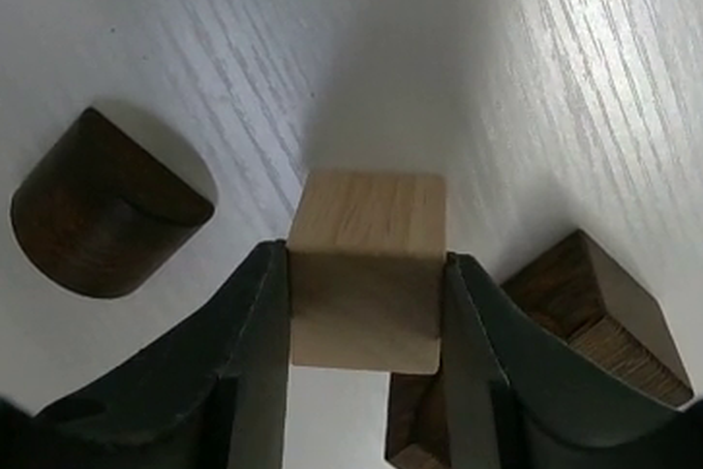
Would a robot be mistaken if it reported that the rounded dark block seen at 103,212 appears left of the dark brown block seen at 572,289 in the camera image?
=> no
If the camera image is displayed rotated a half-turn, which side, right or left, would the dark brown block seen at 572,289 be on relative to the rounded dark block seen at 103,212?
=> left
